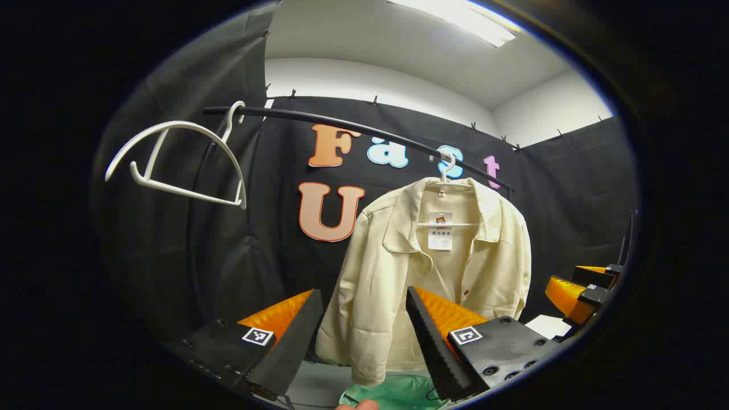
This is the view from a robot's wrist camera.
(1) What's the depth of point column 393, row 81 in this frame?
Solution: 60.2 in
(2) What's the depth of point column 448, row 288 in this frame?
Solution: 12.1 in
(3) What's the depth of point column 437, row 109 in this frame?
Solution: 64.1 in
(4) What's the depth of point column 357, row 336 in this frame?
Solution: 10.1 in
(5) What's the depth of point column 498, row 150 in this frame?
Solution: 43.4 in
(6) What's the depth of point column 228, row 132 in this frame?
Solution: 8.5 in
